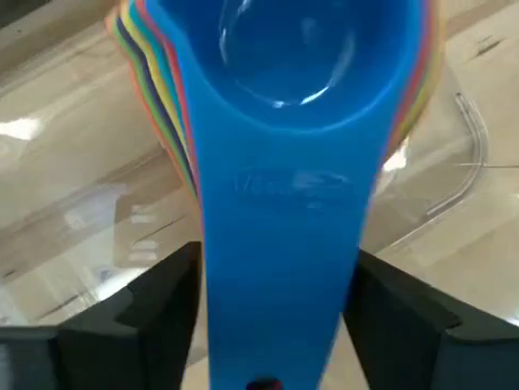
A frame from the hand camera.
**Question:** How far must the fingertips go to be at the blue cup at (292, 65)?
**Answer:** About 0.058 m.

